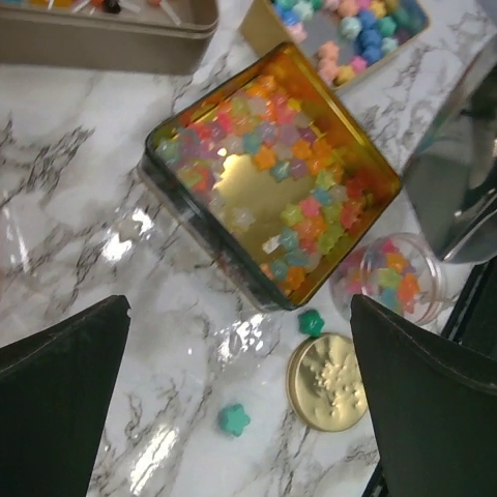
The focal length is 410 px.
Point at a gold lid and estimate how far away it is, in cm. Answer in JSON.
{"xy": [325, 385], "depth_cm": 34.9}
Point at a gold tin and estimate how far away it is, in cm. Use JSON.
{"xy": [252, 191], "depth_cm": 36.2}
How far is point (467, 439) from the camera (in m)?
0.068
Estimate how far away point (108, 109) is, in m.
0.328
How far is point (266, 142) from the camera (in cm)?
37.0
